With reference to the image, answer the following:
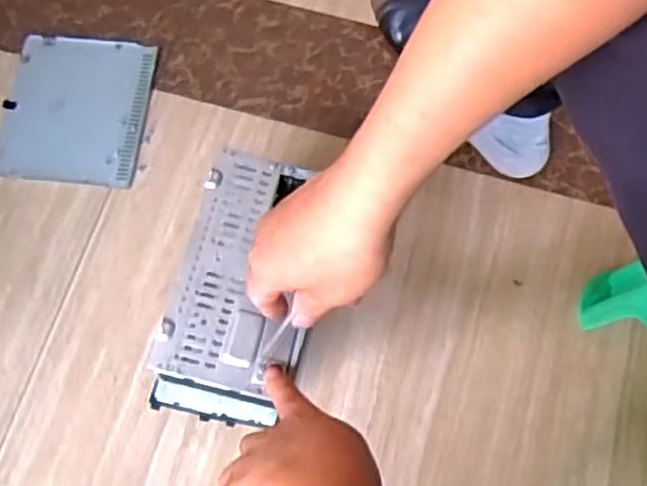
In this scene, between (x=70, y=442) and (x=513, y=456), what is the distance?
0.43m

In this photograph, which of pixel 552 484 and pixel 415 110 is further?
pixel 552 484

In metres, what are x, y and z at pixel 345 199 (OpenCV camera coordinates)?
(0.012, -0.023, 0.371)

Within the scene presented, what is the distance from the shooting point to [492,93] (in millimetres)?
333

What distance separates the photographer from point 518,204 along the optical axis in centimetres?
74.5

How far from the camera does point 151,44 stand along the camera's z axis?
0.82 m

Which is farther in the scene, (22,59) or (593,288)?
(22,59)

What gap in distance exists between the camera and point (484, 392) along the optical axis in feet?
2.25

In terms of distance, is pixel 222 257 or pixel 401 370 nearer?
pixel 222 257

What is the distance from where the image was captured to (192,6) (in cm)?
84.4

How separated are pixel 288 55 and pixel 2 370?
455 millimetres

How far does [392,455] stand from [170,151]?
400mm

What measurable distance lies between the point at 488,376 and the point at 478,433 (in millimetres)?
57

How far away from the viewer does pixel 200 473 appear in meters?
0.67

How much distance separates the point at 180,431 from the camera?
2.228 ft

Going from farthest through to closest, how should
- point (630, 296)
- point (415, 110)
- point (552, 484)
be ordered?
point (552, 484) → point (630, 296) → point (415, 110)

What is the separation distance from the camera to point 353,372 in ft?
2.30

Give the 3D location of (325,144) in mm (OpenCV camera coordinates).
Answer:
(2, -110, 782)

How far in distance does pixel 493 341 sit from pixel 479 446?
4.10 inches

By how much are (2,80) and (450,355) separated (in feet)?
1.94

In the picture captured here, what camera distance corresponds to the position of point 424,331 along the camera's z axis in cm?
70.1

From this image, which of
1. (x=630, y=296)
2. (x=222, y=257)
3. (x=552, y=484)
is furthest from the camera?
(x=552, y=484)

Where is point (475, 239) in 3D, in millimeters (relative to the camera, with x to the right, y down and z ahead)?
(159, -3, 729)
